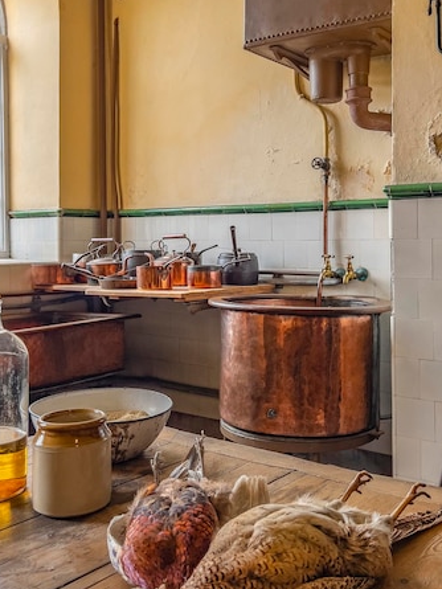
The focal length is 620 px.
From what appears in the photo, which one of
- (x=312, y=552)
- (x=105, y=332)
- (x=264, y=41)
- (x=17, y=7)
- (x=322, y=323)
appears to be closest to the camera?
(x=312, y=552)

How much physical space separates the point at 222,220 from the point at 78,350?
118 centimetres

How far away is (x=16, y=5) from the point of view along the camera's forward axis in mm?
4440

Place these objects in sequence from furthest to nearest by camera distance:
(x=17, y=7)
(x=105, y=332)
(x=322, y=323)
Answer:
1. (x=17, y=7)
2. (x=105, y=332)
3. (x=322, y=323)

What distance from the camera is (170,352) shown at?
414cm

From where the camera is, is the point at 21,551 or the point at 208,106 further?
the point at 208,106

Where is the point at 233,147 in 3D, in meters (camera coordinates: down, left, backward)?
(-0.91, -0.08, -3.80)

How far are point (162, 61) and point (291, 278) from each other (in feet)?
5.86

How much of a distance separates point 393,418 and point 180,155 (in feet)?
7.57

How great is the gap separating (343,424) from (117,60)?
3.15m

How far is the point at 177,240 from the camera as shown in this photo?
4038mm

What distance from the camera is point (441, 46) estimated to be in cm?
238

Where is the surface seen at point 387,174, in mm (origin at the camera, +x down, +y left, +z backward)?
(-632, -871, -3187)

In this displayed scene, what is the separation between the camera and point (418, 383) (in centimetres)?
250

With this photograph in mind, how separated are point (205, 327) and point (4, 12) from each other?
2726 mm

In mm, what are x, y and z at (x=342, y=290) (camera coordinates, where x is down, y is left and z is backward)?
(-22, -660, -3325)

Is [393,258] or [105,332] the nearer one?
[393,258]

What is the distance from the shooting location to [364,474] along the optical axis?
95 cm

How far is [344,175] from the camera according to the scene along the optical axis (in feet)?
11.0

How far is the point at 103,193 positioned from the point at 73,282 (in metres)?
0.79

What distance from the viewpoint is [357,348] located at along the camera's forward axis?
8.28 ft

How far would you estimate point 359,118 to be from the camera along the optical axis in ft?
9.92
